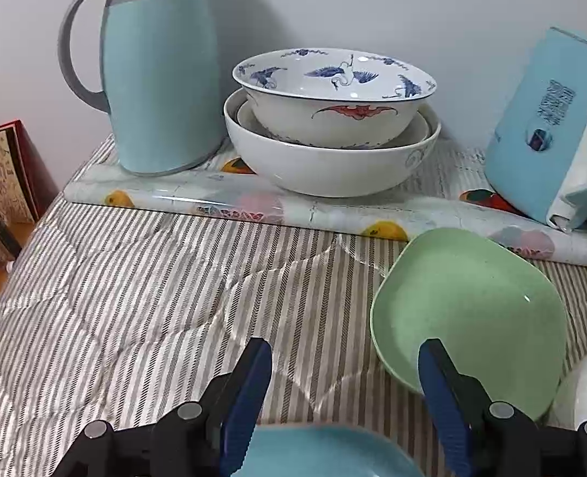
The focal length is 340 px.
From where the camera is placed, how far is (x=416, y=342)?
211 millimetres

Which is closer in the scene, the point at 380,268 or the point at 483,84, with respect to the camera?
the point at 380,268

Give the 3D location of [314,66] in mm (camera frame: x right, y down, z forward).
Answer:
(17, -189, 335)

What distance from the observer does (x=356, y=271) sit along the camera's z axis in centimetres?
25.3

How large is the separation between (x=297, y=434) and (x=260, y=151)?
18.8 cm

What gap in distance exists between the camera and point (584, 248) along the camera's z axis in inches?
9.13

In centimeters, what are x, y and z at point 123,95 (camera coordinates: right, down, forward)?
(-16.3, -13.4, 26.5)

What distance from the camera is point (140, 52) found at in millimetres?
240

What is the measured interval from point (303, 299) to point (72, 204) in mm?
276

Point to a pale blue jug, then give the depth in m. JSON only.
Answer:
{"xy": [156, 60], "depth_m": 0.250}

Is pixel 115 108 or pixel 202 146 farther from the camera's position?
pixel 202 146

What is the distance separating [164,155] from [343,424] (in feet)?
0.940

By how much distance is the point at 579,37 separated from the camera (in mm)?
173

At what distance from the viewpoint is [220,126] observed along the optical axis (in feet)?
1.158

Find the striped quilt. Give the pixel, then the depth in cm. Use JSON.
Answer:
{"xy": [133, 296], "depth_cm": 24.0}

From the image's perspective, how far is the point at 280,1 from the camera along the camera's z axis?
0.308 meters

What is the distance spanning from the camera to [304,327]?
0.733 ft

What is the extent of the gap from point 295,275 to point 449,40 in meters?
0.312
